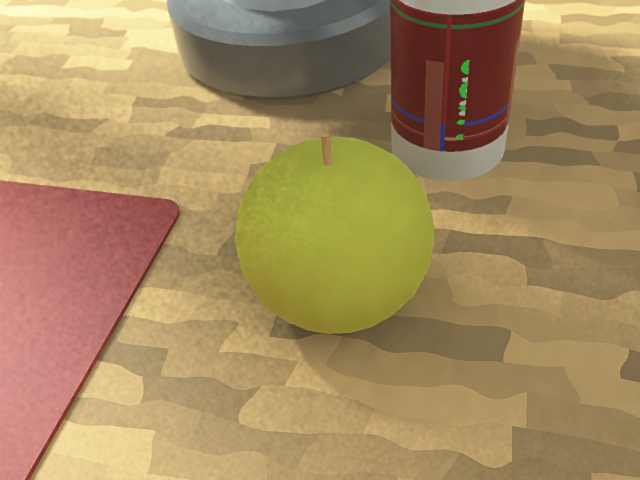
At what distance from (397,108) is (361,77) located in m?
0.07

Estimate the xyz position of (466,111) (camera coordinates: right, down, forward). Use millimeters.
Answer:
(55, -48, 257)

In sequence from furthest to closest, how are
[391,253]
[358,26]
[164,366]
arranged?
1. [358,26]
2. [164,366]
3. [391,253]

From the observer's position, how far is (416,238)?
200mm

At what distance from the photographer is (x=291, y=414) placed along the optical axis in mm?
209

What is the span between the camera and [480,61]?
242 millimetres

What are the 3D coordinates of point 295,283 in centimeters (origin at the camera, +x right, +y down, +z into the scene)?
(-0.7, 1.2, 19.5)

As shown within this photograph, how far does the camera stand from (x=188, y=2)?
0.34 metres

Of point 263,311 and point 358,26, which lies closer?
point 263,311

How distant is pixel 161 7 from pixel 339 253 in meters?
0.29

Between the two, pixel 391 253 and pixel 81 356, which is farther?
pixel 81 356

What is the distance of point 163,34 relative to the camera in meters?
0.39

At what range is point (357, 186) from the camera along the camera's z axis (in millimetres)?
194

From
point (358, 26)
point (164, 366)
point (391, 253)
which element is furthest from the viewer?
point (358, 26)

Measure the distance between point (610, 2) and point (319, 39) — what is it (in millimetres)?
178

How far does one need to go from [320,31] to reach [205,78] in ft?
0.21

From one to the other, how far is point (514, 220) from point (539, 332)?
0.176 ft

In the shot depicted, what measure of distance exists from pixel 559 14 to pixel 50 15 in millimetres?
302

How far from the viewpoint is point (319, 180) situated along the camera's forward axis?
196mm

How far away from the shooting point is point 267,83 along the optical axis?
0.32 meters

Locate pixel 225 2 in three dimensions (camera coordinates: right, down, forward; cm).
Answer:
(-4.7, -11.7, 33.6)

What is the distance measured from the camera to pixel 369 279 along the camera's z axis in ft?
0.64
